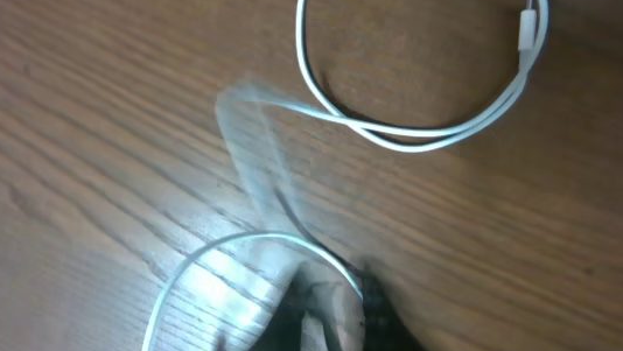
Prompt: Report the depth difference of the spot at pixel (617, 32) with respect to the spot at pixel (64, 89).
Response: -51 millimetres

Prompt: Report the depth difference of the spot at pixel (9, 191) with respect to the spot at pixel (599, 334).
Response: 46 millimetres

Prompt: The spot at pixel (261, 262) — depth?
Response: 203 millimetres

